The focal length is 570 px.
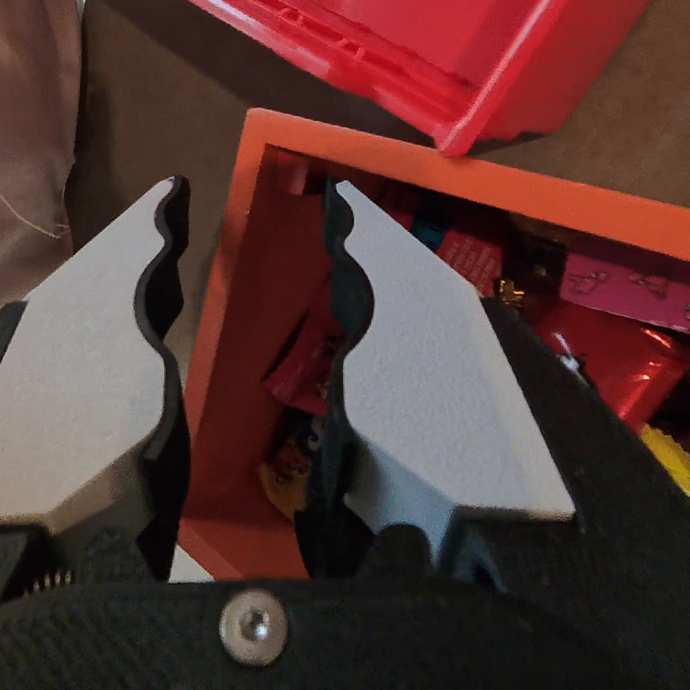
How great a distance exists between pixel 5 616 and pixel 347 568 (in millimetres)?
116

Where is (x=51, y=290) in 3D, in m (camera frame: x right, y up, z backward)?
(-0.050, 0.009, -0.090)

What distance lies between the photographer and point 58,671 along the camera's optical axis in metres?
0.05

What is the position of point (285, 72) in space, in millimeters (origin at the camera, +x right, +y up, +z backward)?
(-27, 125, -239)

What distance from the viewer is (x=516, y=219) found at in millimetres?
186

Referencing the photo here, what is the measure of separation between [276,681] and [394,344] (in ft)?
0.15

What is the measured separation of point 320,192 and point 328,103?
0.10 metres

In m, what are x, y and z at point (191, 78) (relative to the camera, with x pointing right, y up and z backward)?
(-0.079, 0.139, -0.265)

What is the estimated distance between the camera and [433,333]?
0.299ft

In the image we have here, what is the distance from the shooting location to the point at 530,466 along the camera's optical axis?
0.249ft

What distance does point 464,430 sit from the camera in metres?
0.08

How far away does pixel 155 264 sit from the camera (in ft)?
0.32

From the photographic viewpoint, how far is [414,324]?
92 mm

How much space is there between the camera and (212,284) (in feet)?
0.49

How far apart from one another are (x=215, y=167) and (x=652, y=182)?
18.3cm

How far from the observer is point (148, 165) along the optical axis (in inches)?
11.45
